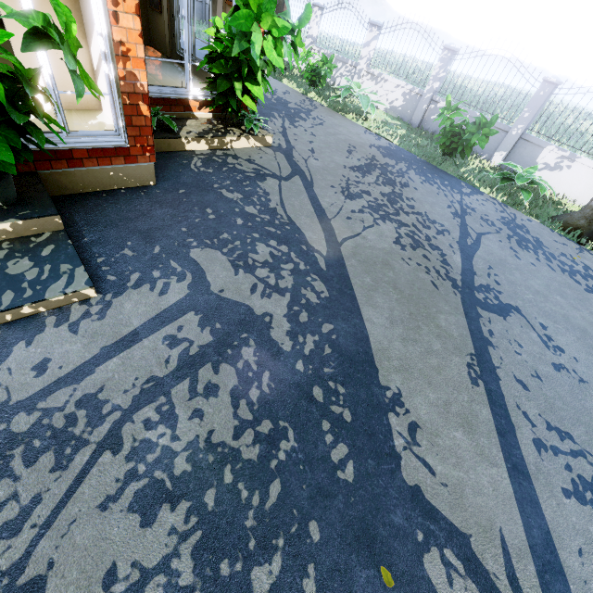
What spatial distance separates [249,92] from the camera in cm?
566

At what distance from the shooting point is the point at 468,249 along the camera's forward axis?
217 inches

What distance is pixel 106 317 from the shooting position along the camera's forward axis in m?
2.83

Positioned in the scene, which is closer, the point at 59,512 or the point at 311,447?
the point at 59,512

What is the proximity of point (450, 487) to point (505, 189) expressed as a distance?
361 inches

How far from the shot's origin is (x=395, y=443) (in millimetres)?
2607

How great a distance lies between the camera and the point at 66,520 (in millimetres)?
1807

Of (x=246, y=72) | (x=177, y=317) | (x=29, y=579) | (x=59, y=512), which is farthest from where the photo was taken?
(x=246, y=72)

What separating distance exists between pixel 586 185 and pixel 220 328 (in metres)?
11.0

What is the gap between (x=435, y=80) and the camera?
10211 millimetres

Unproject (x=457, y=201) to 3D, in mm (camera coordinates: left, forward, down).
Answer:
(-3859, 7117, -2280)

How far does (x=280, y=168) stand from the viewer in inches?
242

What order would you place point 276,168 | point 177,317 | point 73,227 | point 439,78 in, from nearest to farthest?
point 177,317, point 73,227, point 276,168, point 439,78

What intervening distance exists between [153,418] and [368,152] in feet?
27.3

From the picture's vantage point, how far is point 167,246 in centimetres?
372

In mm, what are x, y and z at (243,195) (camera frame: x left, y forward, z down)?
(904, 5031, -1722)

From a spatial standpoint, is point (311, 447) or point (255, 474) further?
point (311, 447)

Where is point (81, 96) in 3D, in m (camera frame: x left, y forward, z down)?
(1.86, 2.56, -1.72)

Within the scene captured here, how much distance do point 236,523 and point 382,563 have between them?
3.35ft

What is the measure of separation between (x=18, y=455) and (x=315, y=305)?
2.79m

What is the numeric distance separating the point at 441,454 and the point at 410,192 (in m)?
5.83

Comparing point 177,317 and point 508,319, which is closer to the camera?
point 177,317

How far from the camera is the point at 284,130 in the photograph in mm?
7930
